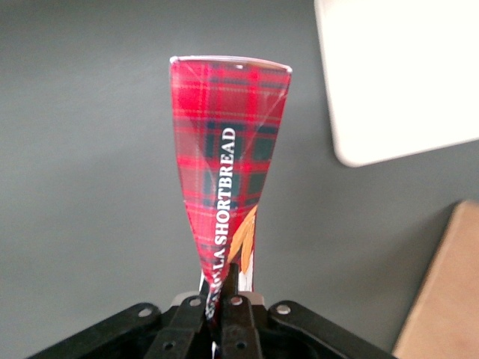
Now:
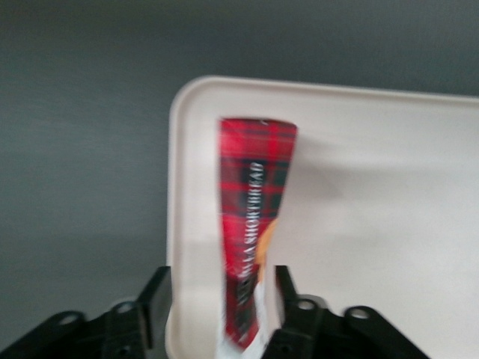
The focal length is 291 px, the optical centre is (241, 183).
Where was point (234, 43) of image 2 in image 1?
out of view
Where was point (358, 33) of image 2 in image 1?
out of view
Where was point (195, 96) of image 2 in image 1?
out of view
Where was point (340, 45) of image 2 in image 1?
out of view
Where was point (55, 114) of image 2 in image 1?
[242, 23]
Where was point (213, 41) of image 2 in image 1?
out of view
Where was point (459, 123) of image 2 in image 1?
out of view
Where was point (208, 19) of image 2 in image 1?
out of view
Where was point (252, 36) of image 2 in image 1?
out of view
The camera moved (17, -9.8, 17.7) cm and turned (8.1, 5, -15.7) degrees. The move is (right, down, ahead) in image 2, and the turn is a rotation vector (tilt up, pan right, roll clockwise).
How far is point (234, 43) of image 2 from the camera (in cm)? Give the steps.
Same point in image 1: out of view, so can't triangulate
Estimated depth ≈ 23.9 cm
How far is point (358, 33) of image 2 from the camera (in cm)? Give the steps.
Same point in image 1: out of view, so can't triangulate
Estimated depth ≈ 24.5 cm
